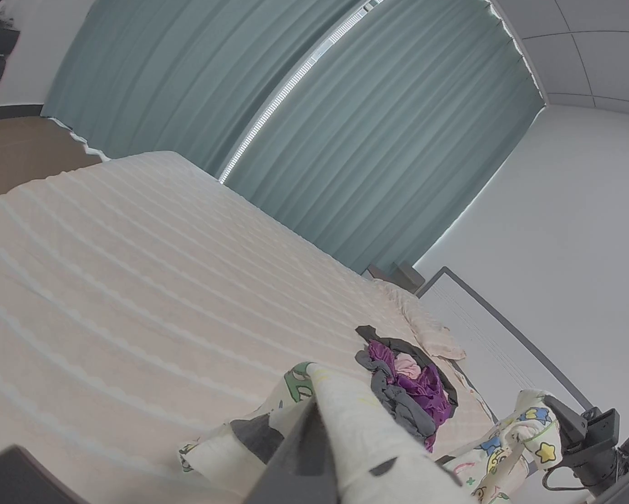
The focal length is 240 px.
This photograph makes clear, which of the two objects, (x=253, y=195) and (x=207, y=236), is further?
(x=253, y=195)

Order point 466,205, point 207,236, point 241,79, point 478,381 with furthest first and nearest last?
1. point 466,205
2. point 241,79
3. point 478,381
4. point 207,236

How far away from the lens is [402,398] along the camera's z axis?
519 mm

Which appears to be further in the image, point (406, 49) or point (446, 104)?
point (446, 104)

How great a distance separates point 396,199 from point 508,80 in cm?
155.9

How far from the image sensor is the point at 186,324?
0.40 metres

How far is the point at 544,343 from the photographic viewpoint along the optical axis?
2.891ft

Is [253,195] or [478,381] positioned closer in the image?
[478,381]

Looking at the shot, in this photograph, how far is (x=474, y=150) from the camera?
1648 millimetres

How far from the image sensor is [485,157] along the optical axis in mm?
1682

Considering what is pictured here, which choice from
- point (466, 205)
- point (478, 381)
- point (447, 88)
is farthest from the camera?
point (466, 205)

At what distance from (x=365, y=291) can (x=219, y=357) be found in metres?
1.06

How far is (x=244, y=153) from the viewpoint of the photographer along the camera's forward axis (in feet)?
4.82

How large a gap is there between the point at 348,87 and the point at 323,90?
0.555 ft

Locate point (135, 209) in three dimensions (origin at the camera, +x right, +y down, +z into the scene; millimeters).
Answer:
(-483, -116, 552)

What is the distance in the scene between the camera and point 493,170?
174.1 centimetres

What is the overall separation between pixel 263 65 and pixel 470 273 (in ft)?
6.57

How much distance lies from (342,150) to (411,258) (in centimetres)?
115.8

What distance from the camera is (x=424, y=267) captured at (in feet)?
6.39

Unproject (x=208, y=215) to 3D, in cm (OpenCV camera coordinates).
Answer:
(-38.3, -13.0, 81.9)

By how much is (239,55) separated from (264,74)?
0.670ft

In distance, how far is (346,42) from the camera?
3.988ft

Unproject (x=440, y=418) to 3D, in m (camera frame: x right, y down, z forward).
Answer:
(0.386, 0.528, 0.576)
